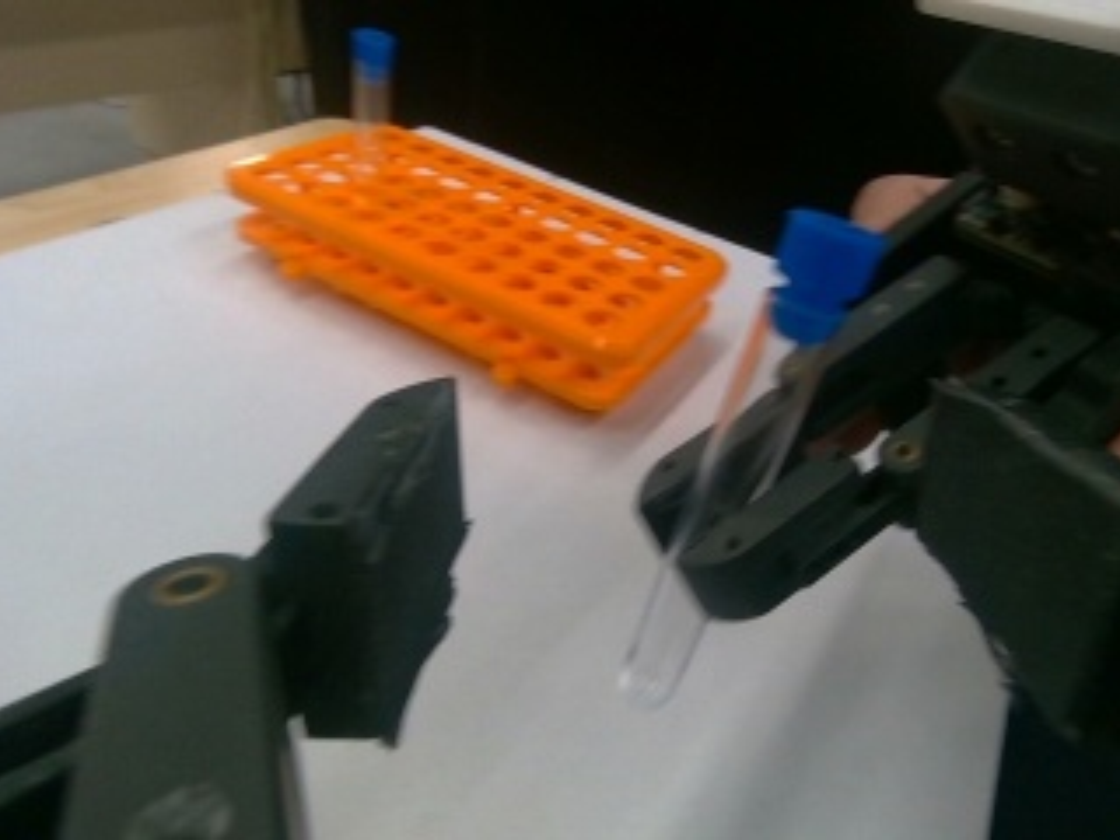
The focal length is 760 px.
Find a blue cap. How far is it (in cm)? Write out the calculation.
Position in the image: (831, 253)
Edges: (778, 266), (861, 294)
Apparent size = √((861 - 778)² + (294 - 266)²) = 88 px
True size ≈ 1.4 cm
Distance from the camera = focal length · true size / apparent size = 760 · 1.4 / 88 = 12.1 cm
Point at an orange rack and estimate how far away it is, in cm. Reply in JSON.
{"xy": [561, 288], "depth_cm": 34.8}
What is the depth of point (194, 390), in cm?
32.7
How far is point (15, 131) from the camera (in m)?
1.968
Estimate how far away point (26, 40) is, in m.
1.284
